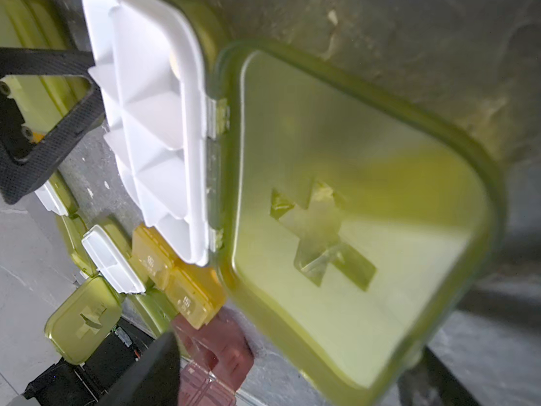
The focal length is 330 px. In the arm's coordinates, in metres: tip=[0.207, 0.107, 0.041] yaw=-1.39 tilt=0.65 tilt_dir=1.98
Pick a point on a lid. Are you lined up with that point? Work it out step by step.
Lid: at (80, 323)
Spot straight below the gripper: (353, 262)
Gap right in the image ≈ -0.272 m
Gap up in the image ≈ -0.236 m
Image right, in the arm's axes = (cos(yaw), sin(yaw)) = (cos(-1.39), sin(-1.39)) = (0.180, -0.984)
Image up, in the arm's axes = (-sin(yaw), cos(yaw)) = (0.984, 0.180)
Move = gap right * image right + gap up * image up = -0.272 * (0.180, -0.984) + (-0.236) * (0.984, 0.180) = (-0.281, 0.225) m
Goal = tip + move = (0.207, 0.107) + (-0.281, 0.225) = (-0.074, 0.332) m
Distance to move = sqrt((-0.281)^2 + 0.225^2) = 0.360 m
Lined up (within 0.02 m)? 0.360 >= 0.02, so no
